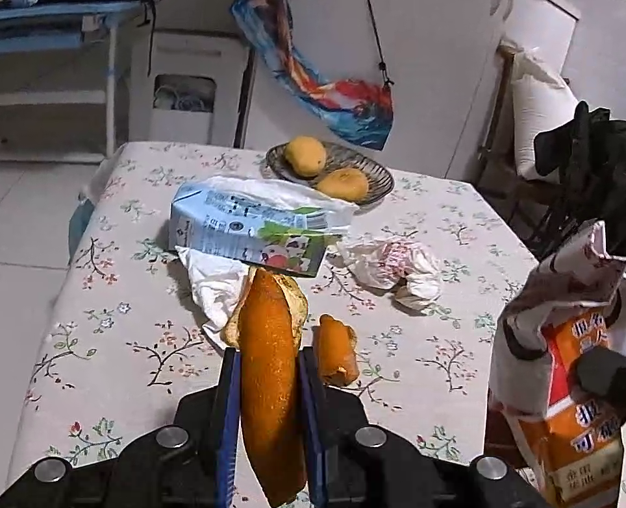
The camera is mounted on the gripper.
Give me the range from the camera to the spot at (x=52, y=124). (Unit: mm)
Around 1217 mm.
Work out whether the spot at (x=103, y=285) or the spot at (x=563, y=375) is the more distant one.
The spot at (x=103, y=285) lies farther out.
Depth of the spot at (x=289, y=468) from the viewer? (Unit: mm)
I'd say 97 mm.
Looking at this photo, is the spot at (x=492, y=202) farther from the camera than the spot at (x=337, y=248)? Reply YES or NO.
YES
